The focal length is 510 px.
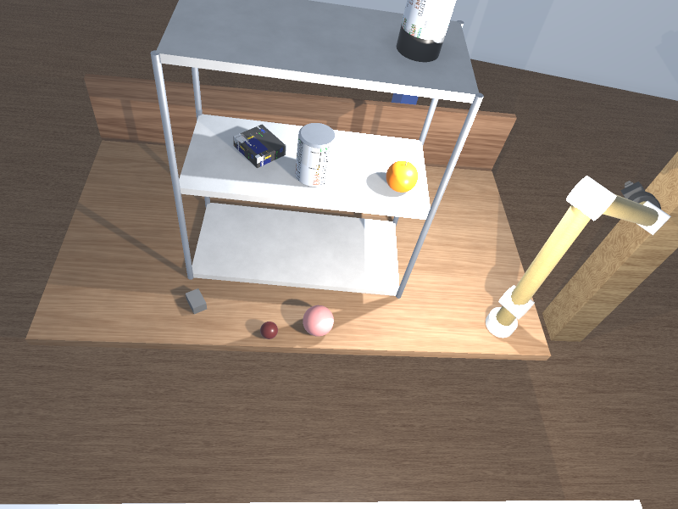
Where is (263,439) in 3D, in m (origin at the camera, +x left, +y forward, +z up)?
(0.277, 1.891, -0.684)

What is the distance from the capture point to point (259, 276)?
1240mm

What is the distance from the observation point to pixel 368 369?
2.124 m

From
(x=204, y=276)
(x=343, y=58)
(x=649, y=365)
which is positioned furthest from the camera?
(x=649, y=365)

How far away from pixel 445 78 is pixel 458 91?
3.6 cm

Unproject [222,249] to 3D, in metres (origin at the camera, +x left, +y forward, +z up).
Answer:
(0.291, 1.276, 0.012)

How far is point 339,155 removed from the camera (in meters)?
1.121

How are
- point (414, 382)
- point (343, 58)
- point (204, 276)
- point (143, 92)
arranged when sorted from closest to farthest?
point (343, 58) → point (204, 276) → point (143, 92) → point (414, 382)

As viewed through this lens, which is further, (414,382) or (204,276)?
(414,382)

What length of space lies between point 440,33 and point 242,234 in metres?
0.706

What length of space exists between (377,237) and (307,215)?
0.198 meters

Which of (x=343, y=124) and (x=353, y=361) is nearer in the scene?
(x=343, y=124)

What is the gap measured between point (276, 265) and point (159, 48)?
0.605 meters

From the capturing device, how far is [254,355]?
2.094m

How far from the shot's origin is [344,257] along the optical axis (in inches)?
51.69

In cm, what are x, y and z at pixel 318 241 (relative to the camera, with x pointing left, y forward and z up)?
(5.4, 133.4, 3.4)

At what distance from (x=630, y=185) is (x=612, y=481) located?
1.280 meters

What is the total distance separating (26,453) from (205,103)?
134.6cm

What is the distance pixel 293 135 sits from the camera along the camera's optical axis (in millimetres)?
1143

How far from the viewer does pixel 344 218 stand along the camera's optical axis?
4.583ft

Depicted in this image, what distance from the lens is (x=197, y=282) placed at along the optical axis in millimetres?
1226

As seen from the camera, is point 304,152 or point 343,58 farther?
point 304,152

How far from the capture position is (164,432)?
186.1 centimetres
